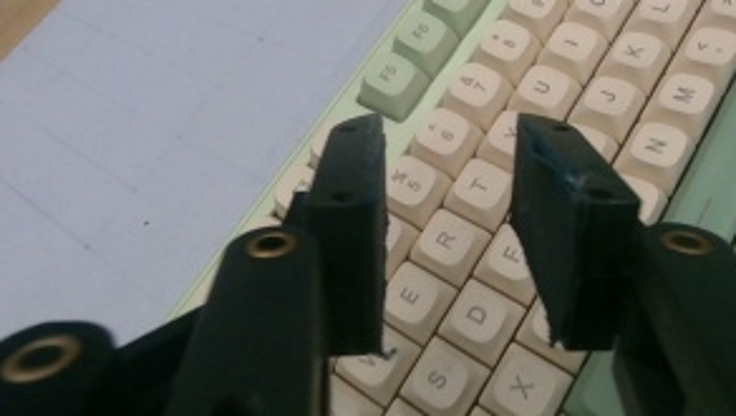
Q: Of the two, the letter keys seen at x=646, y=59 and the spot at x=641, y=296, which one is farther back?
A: the letter keys seen at x=646, y=59
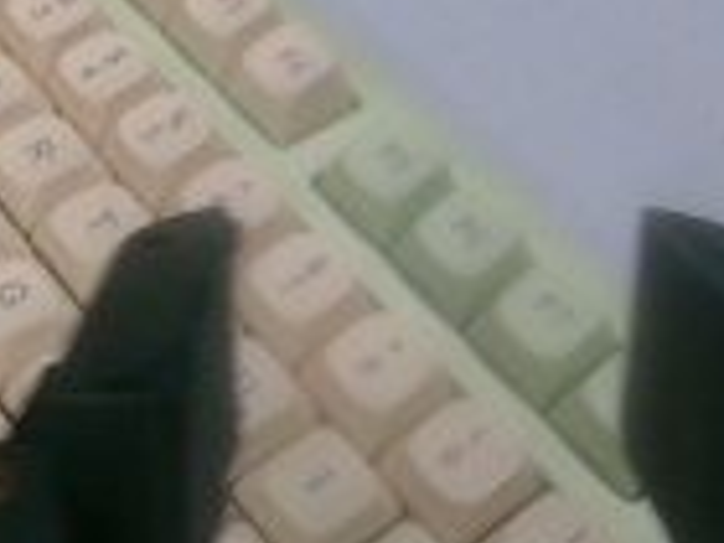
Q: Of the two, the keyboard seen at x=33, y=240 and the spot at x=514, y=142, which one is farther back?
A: the spot at x=514, y=142
